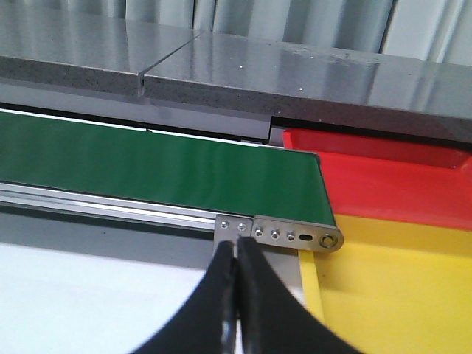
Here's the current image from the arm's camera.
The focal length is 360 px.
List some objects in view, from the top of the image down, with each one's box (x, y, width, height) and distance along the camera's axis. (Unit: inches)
- red tray: [283, 129, 189, 101]; 22.4 in
- yellow tray: [299, 215, 173, 139]; 14.1 in

